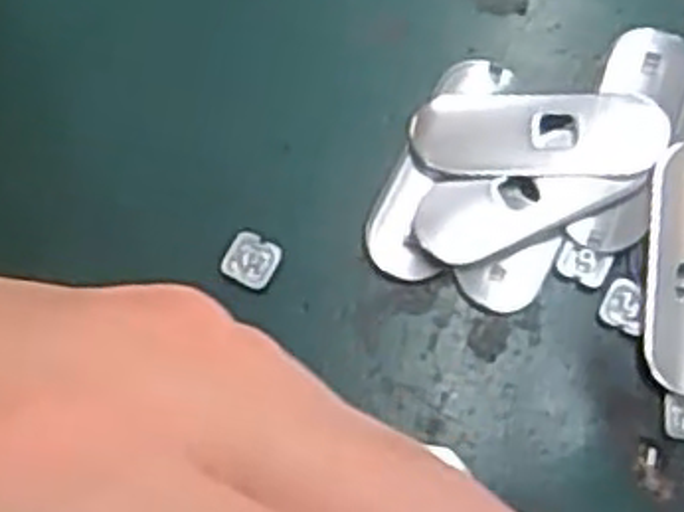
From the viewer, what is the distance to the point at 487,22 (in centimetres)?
25.3

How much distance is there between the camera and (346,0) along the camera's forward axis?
0.250m

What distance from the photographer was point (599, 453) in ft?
0.743

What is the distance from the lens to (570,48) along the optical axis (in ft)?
0.823

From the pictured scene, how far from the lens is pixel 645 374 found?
9.00 inches

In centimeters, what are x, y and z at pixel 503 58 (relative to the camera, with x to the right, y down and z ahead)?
(3.4, -4.2, 25.0)

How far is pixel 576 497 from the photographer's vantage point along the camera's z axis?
0.737 ft

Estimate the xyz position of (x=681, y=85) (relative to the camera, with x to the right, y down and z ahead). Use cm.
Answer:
(7.1, -3.5, 24.6)

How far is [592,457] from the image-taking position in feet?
0.742

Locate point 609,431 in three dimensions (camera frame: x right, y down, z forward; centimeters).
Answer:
(5.3, 3.5, 22.7)

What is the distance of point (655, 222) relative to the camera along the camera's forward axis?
233 mm

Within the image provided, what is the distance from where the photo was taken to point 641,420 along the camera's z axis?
227 millimetres
